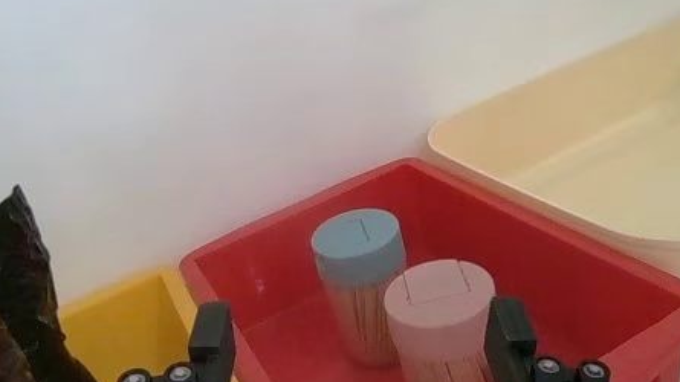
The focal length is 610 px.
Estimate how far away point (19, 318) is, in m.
0.268
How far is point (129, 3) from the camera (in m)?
0.339
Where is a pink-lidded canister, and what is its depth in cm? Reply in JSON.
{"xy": [439, 301], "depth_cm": 26.4}
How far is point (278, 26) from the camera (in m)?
0.381
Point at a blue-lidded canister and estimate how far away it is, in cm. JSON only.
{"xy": [358, 246], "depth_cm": 32.2}
